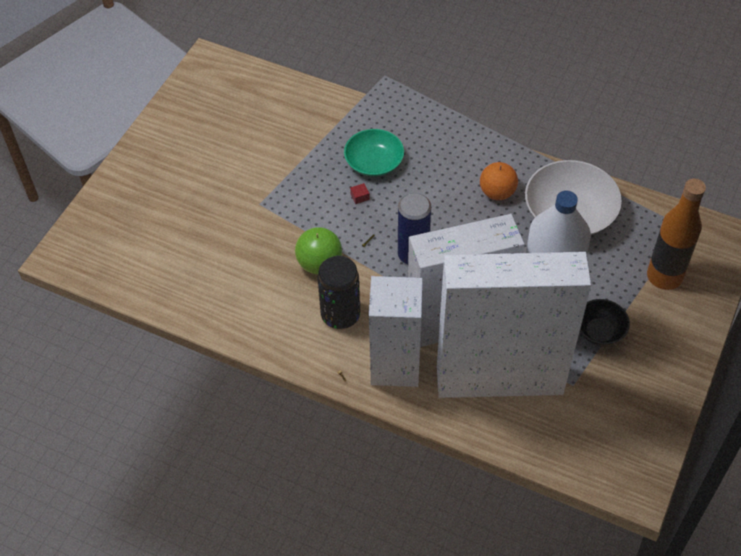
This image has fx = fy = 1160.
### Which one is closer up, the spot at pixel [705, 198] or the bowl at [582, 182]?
the bowl at [582, 182]

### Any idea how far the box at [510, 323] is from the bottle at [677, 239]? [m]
about 0.35 m

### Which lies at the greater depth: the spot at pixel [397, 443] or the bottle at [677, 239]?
the spot at pixel [397, 443]

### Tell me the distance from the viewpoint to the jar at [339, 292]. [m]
about 1.78 m

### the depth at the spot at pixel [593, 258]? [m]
about 1.94 m

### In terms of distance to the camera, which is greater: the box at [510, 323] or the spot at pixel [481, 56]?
the spot at pixel [481, 56]

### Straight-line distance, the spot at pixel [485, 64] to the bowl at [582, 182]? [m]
about 1.59 m

